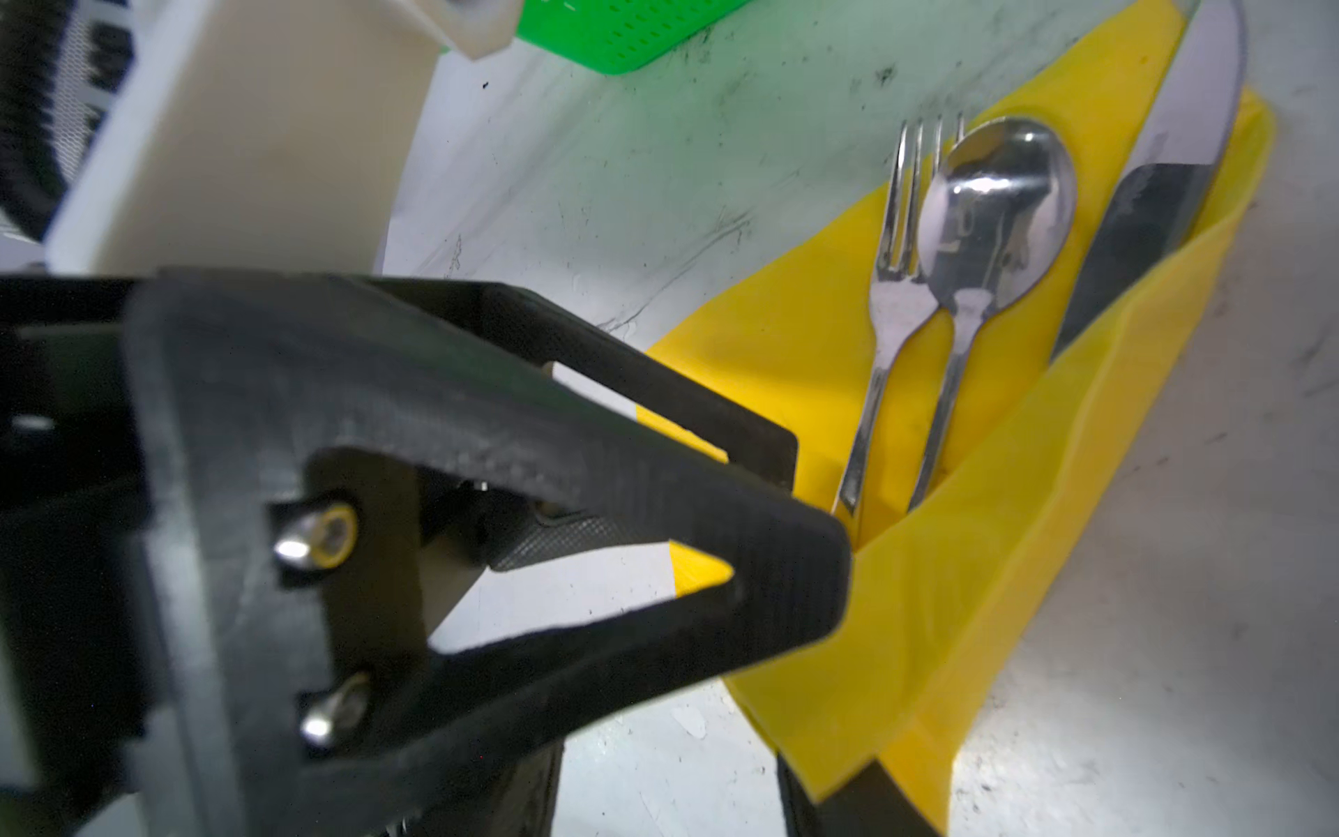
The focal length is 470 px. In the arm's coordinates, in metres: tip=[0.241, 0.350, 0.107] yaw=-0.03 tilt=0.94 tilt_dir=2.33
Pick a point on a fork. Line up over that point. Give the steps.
Fork: pixel (904, 303)
Where the gripper would land: (655, 673)
Gap right in the image ~ 0.026 m
Gap up in the image ~ 0.087 m
Image right, in the arm's axes = (cos(yaw), sin(yaw)) = (cos(-0.03), sin(-0.03)) = (1.000, -0.030)
Image up, in the arm's axes = (-sin(yaw), cos(yaw)) = (0.030, 1.000)
Move = gap right * image right + gap up * image up = 0.026 * (1.000, -0.030) + 0.087 * (0.030, 1.000) = (0.029, 0.086) m
Goal = tip + move = (0.241, 0.350) + (0.029, 0.086) = (0.270, 0.436) m
Distance to move = sqrt(0.029**2 + 0.086**2) = 0.091 m
Lined up already (within 0.02 m)? 0.091 >= 0.02, so no
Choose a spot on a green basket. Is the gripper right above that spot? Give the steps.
Green basket: pixel (611, 36)
Where the gripper would land: (655, 673)
Gap right in the image ~ -0.075 m
Gap up in the image ~ 0.217 m
Image right, in the arm's axes = (cos(yaw), sin(yaw)) = (cos(-0.03), sin(-0.03)) = (1.000, -0.030)
Image up, in the arm's axes = (-sin(yaw), cos(yaw)) = (0.030, 1.000)
Move = gap right * image right + gap up * image up = -0.075 * (1.000, -0.030) + 0.217 * (0.030, 1.000) = (-0.068, 0.219) m
Goal = tip + move = (0.241, 0.350) + (-0.068, 0.219) = (0.173, 0.569) m
Distance to move = sqrt((-0.068)**2 + 0.219**2) = 0.229 m
Lined up (within 0.02 m)? 0.229 >= 0.02, so no
